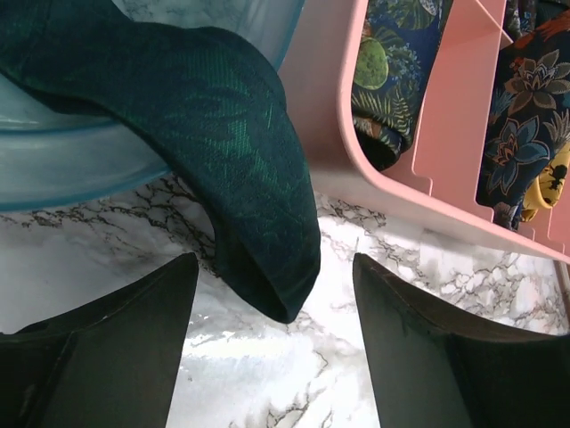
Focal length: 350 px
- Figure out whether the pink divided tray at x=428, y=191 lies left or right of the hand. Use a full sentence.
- In the photo, the pink divided tray is found to the right of the gripper.
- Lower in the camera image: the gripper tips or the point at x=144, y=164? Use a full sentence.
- The gripper tips are lower in the camera image.
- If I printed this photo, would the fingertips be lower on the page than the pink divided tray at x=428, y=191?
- Yes.
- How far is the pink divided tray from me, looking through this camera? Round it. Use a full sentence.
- The pink divided tray is at a depth of 14 centimetres.
